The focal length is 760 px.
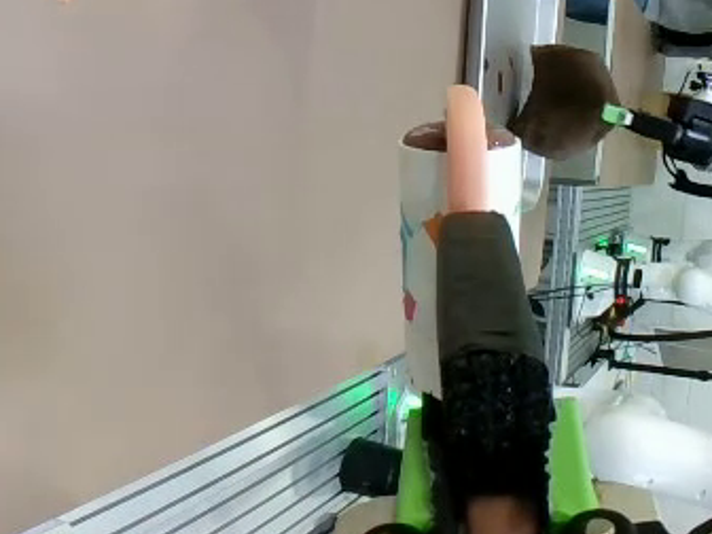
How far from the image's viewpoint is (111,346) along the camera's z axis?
0.453 metres

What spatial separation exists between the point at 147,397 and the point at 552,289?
185.9 centimetres

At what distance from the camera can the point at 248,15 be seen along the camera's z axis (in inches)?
20.35

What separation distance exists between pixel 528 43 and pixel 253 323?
2.218ft

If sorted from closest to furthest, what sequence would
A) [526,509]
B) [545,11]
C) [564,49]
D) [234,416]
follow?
[526,509]
[234,416]
[564,49]
[545,11]

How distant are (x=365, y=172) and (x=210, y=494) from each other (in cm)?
37.3

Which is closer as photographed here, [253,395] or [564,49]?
[253,395]

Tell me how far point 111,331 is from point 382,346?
37.1 cm

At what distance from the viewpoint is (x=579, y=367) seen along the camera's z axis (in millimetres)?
2475

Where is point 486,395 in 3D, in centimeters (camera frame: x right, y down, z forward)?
(2.2, 2.2, 12.6)

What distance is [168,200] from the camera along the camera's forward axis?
18.90 inches

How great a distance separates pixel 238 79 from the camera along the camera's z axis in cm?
51.9

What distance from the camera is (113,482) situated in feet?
1.533

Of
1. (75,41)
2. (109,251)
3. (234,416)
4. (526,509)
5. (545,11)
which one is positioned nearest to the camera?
(526,509)

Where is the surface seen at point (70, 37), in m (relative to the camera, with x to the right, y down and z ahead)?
(-0.159, -0.123, 0.389)

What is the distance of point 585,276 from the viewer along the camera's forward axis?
7.148 ft

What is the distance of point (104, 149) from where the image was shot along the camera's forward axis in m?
0.426

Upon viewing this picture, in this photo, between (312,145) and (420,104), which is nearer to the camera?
(312,145)

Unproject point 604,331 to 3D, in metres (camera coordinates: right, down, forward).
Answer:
(0.841, 0.223, 2.492)

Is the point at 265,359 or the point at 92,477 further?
the point at 265,359

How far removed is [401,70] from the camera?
72.5 centimetres

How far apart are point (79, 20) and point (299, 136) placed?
0.235 meters

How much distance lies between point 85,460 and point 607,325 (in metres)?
2.183
